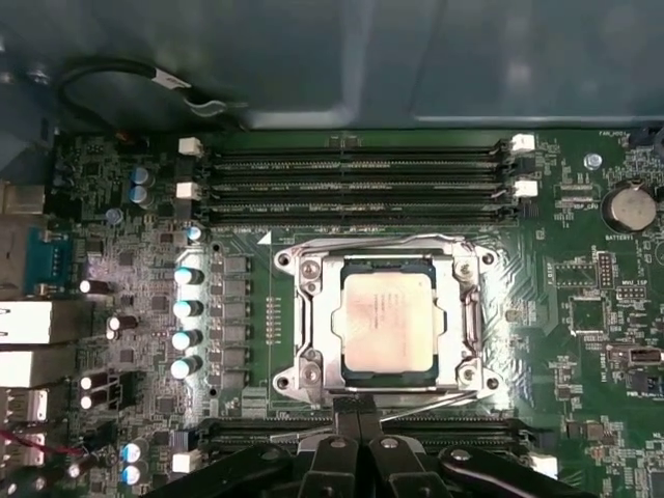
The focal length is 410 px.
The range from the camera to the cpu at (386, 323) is 18.0 centimeters.
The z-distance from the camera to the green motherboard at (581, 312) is 18.7 centimeters.
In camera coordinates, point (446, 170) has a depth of 19.1 centimeters.
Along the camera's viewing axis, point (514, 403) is 18.3 centimeters out.
